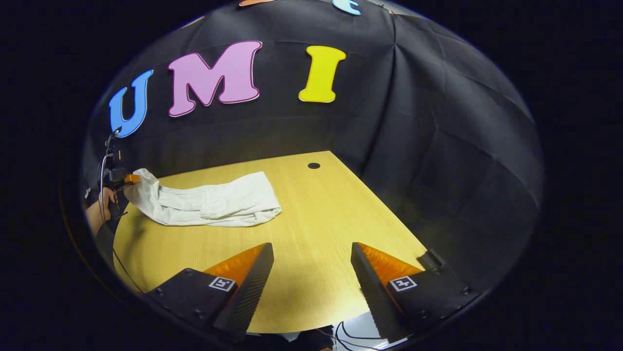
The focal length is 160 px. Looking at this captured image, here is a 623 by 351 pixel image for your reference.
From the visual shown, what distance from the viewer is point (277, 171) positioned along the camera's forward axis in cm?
64.8

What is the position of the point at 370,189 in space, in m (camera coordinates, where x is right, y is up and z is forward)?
(0.347, -0.067, 0.884)

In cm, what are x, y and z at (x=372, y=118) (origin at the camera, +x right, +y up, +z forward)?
(30.6, 35.1, 69.9)

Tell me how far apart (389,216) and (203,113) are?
2.511ft

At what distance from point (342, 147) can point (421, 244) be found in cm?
65.7

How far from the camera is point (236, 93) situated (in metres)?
0.425

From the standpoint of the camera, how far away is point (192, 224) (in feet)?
1.166

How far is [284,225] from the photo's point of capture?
40.8 centimetres

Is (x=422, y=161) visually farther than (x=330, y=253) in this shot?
Yes

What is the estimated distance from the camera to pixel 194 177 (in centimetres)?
56.9

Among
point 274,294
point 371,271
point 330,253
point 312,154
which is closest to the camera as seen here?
point 371,271

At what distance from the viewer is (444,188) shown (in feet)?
1.792

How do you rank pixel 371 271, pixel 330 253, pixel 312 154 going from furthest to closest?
pixel 312 154
pixel 330 253
pixel 371 271

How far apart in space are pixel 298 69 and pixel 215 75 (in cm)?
30.0

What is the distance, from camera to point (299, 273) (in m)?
0.284

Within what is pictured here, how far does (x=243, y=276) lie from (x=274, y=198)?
386 mm

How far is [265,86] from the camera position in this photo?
448 mm

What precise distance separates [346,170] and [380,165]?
0.251 meters

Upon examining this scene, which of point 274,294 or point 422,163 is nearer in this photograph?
point 274,294

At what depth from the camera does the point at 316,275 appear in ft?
0.918

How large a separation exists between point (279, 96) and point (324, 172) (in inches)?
15.67

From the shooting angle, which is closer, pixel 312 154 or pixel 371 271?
pixel 371 271

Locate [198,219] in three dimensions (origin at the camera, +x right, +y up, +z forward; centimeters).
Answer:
(-35.5, -14.1, 37.4)
